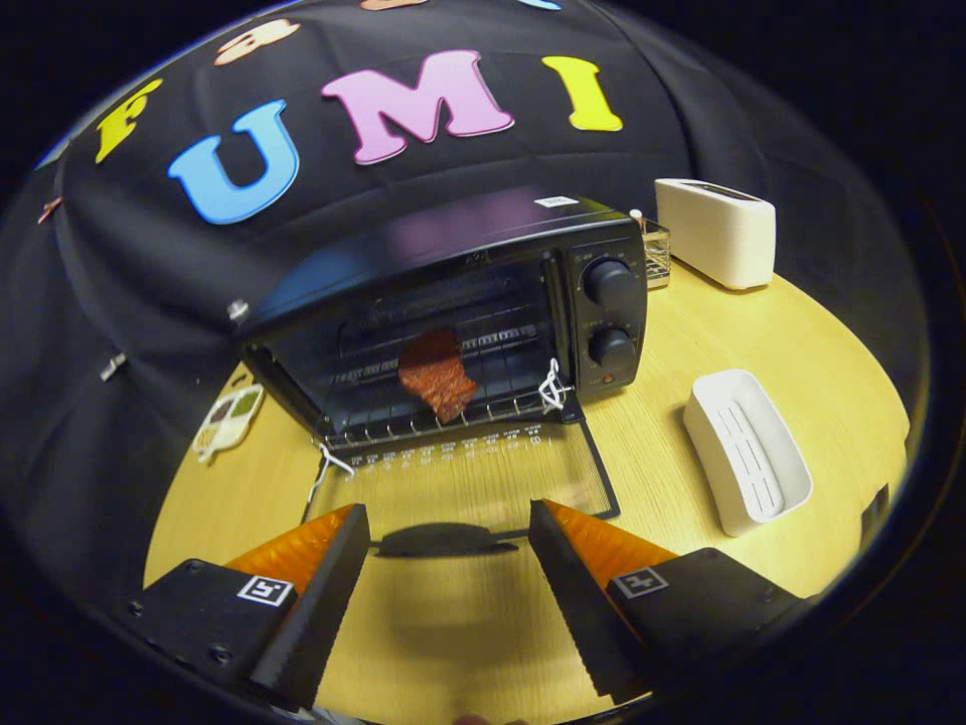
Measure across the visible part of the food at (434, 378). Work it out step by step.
Actual size ~ 5.2 cm
Edges: (408, 392), (463, 364)
Size in pixels = sqrt((463 - 408)**2 + (392 - 364)**2) = 62 px
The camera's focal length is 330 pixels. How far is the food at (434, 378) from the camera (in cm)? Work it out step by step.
Distance = focal length * actual size / size in pixels = 330 * 5.2 / 62 = 27.7 cm
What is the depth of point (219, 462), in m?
0.44
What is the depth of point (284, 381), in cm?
28.0
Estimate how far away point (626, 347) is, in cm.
23.0
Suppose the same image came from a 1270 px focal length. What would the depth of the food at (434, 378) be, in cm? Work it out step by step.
Distance = focal length * actual size / size in pixels = 1270 * 5.2 / 62 = 106.5 cm
